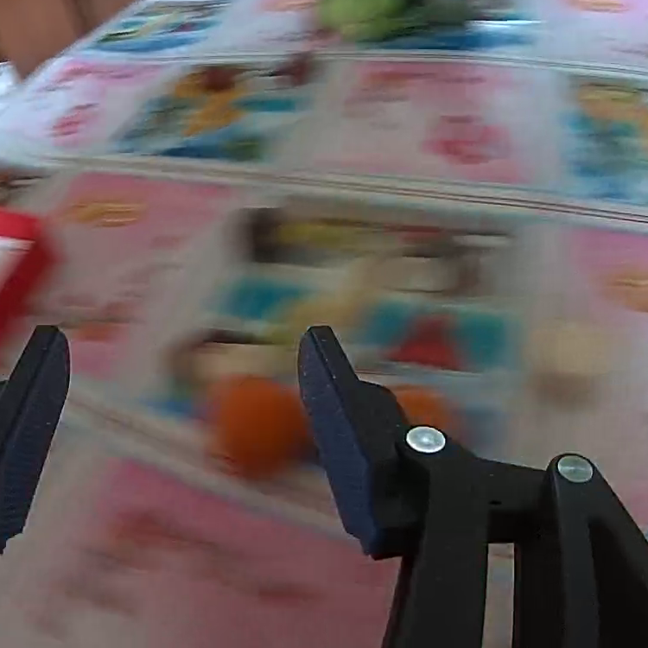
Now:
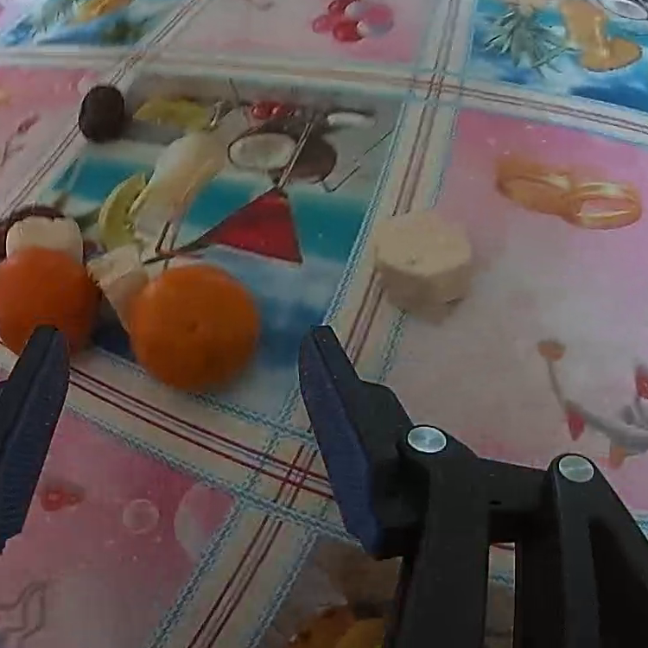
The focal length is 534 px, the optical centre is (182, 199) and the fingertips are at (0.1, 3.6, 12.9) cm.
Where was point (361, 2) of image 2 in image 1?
[468, 122]
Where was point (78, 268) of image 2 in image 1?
[284, 392]
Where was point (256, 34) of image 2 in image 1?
[380, 155]
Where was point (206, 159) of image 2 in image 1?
[367, 282]
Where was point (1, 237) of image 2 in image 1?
[182, 359]
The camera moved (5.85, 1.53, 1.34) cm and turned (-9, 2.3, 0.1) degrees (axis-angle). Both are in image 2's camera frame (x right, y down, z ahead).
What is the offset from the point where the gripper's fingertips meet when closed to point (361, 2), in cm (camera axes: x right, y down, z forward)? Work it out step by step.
Same point in image 1: (468, 122)
Lens distortion: too large to triangulate
Depth by eye ≈ 24.6 cm
Right of the camera ≈ 9.0 cm
Down from the camera ≈ -10.0 cm
From the fingertips = (right, down, depth) - fingertips = (9.0, -10.0, 24.6) - (0.1, 3.6, 12.9) = (8.9, -13.6, 11.7) cm
Between the fingers? no
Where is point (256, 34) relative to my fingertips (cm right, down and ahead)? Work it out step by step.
Same point in image 1: (380, 155)
Lens distortion: too large to triangulate
Depth by eye ≈ 25.0 cm
Right of the camera ≈ 3.6 cm
Down from the camera ≈ -8.1 cm
From the fingertips = (right, down, depth) - fingertips = (3.6, -8.1, 25.0) - (0.1, 3.6, 12.9) = (3.5, -11.7, 12.1) cm
Between the fingers? no
